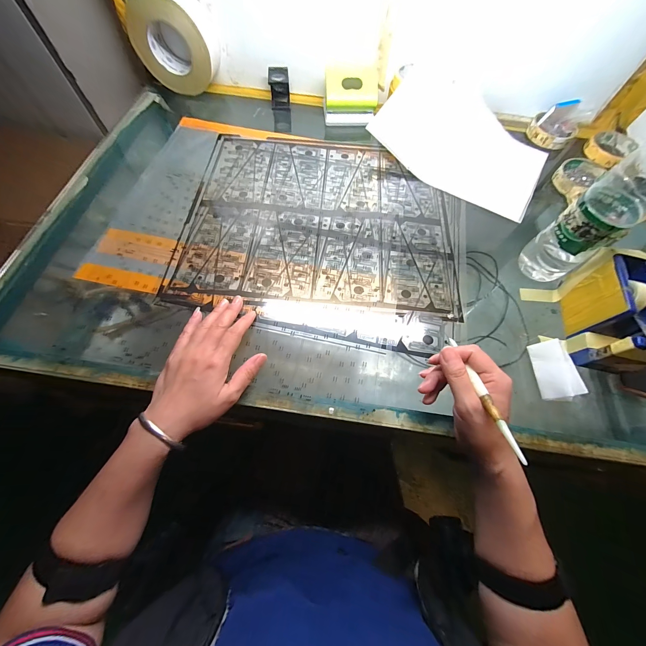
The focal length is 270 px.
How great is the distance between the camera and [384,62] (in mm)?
518

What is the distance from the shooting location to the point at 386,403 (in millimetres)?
487

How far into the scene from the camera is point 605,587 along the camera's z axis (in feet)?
3.380

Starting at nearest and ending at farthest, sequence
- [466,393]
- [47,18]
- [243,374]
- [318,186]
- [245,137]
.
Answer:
[466,393] < [243,374] < [318,186] < [245,137] < [47,18]

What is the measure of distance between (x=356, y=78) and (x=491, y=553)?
0.736m

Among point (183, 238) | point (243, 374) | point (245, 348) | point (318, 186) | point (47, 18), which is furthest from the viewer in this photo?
point (47, 18)

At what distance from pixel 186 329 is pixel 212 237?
158 mm

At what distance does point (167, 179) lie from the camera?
0.459 metres

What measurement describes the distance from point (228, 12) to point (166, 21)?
0.112m

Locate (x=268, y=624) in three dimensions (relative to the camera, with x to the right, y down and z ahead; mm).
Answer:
(-40, 223, 200)

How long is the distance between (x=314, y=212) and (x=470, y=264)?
14.32 inches

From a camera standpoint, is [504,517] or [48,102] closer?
[504,517]

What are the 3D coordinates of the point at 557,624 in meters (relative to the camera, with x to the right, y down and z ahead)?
(0.208, 0.267, 0.240)

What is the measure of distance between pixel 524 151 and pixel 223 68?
62.6 centimetres

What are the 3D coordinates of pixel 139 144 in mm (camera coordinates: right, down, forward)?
(-389, -378, 576)

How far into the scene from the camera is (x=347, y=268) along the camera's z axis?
15.55 inches

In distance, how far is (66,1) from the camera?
1.911ft

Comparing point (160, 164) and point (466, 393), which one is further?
point (160, 164)

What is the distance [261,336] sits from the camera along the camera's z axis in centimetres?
34.6

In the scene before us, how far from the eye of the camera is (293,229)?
0.421 metres

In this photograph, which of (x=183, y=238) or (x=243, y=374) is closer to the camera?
(x=243, y=374)

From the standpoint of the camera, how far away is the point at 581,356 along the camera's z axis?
1.091 feet

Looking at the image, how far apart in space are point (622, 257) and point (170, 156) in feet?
2.259
